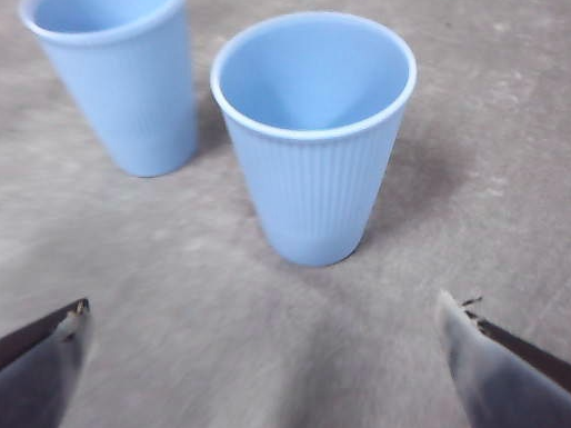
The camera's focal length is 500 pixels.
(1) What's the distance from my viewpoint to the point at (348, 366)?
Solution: 23.2 cm
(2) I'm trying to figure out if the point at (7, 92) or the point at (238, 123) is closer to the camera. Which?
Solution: the point at (238, 123)
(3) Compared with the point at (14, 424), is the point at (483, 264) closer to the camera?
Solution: nope
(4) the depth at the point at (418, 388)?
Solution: 22.4 cm
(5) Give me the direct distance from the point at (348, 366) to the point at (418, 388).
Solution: 3.2 cm
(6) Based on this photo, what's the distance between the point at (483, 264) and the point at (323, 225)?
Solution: 9.2 cm
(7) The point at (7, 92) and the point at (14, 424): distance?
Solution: 35.1 cm
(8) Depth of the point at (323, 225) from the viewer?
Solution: 23.4 cm
